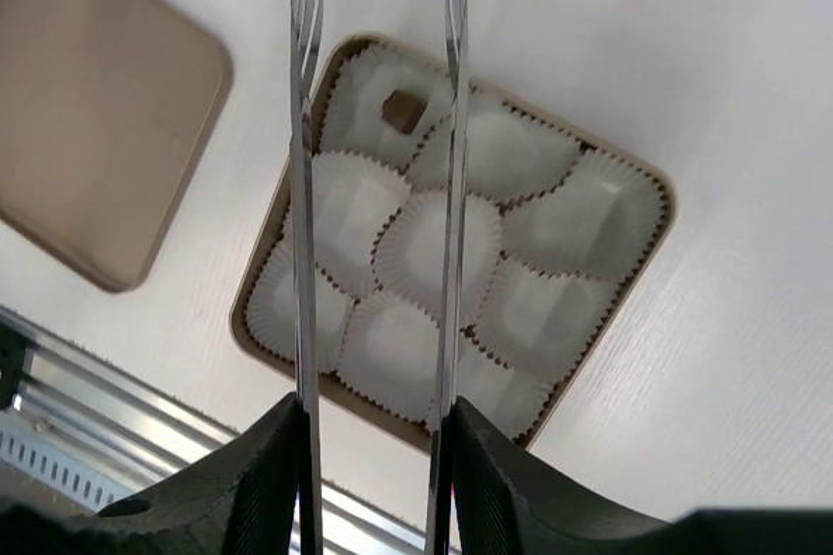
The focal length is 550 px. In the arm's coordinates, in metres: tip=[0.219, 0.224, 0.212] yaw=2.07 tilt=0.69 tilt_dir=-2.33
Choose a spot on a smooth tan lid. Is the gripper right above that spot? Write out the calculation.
Smooth tan lid: pixel (84, 101)
Where the gripper would land: (455, 302)
Error right in the picture ≈ -0.253 m
Error up in the picture ≈ 0.121 m
Picture right, in the arm's axes = (cos(yaw), sin(yaw)) = (cos(2.07), sin(2.07)) = (-0.479, 0.878)
Picture up, in the arm's axes = (-sin(yaw), cos(yaw)) = (-0.878, -0.479)
Move = error right · picture right + error up · picture up = -0.253 · (-0.479, 0.878) + 0.121 · (-0.878, -0.479) = (0.015, -0.280) m
New position = tip + move = (0.219, 0.224) + (0.015, -0.280) = (0.234, -0.056) m
Length of the move = √(0.015² + (-0.280)²) = 0.280 m
Lined up (within 0.02 m)? 0.280 ≥ 0.02, so no
